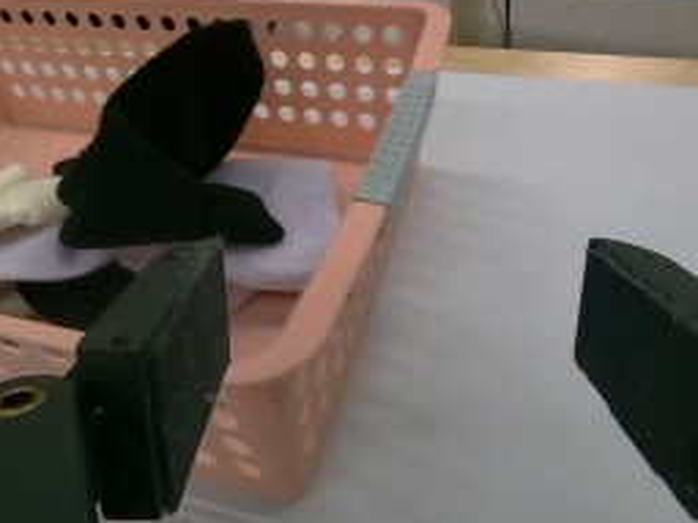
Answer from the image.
Quick sanity check: the basket wall at x=327, y=15 more than 50 centimetres out from the camera? Return a boolean. False
Depth estimate for the black cloth at x=168, y=127, please. Measure in cm. Leave out the unit. 26.0
In terms of distance to the camera, which is greater: the point at x=171, y=4 or the point at x=67, y=294? point at x=171, y=4
Where along the depth axis is the point at x=677, y=412, counting from the camera? Measure in cm. Leave out the unit. 7.5
Which is farther from the spot the photo was taken from, the point at x=39, y=67 or the point at x=521, y=335? point at x=39, y=67
What's the distance from my viewpoint to the point at x=600, y=151? Measure in cm. Leave out the unit. 31.5
